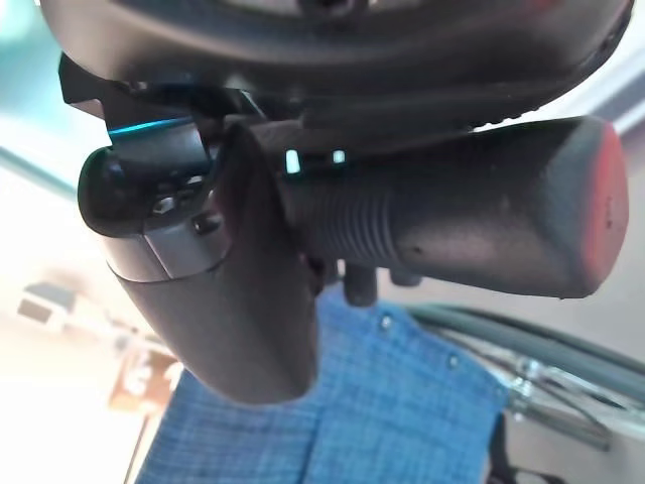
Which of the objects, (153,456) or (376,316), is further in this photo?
(376,316)

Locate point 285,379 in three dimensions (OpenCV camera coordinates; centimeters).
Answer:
(-1.0, 3.5, 8.3)

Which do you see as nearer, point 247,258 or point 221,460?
point 247,258

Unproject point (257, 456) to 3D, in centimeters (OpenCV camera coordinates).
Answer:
(-3.9, 12.4, 18.4)

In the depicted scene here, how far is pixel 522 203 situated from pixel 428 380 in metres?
0.30

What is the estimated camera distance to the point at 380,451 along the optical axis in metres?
0.26

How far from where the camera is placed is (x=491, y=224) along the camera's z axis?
0.161ft

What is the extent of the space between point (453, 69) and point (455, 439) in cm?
39.3

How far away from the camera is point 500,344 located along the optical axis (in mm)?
297

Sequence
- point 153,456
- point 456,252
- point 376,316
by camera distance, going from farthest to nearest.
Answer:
point 376,316
point 153,456
point 456,252

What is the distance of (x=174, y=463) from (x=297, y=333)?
13.1cm

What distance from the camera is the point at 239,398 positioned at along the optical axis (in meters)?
0.09

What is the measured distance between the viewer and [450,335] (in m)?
0.31

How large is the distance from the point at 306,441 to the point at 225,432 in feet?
0.22

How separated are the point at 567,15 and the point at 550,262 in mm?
34

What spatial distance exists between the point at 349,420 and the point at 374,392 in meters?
0.03

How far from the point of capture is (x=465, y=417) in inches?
13.46

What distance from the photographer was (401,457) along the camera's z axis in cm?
28.0

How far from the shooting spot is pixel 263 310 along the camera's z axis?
68 millimetres

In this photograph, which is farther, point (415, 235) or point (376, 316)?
point (376, 316)

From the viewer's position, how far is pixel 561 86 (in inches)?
1.84

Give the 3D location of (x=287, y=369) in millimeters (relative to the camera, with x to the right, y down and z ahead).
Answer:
(-9, 32, 81)

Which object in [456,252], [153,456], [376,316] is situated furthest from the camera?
[376,316]
